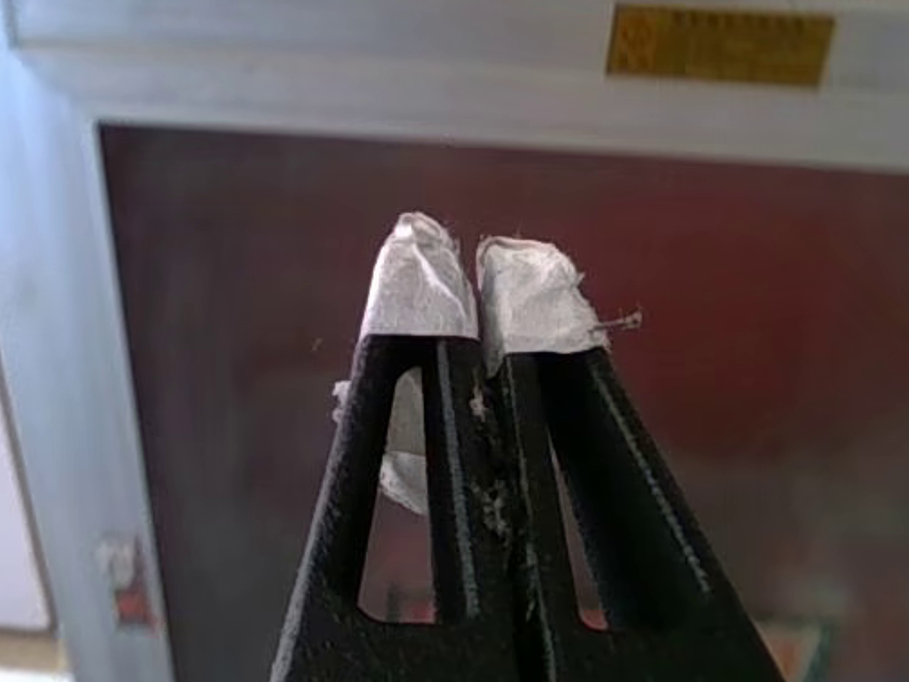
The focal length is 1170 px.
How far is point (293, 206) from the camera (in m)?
0.56
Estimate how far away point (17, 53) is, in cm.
53.1
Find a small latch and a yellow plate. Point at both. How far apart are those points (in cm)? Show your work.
Small latch: pixel (127, 580), depth: about 74.7 cm
Yellow plate: pixel (718, 42), depth: about 49.3 cm
Offset across the image: about 41.8 cm
Depth offset = 74.7 - 49.3 = 25.4 cm
Distance = sqrt(offset across the image^2 + depth offset^2) = sqrt(41.8^2 + 25.4^2) = 48.9 cm
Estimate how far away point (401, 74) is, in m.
0.52
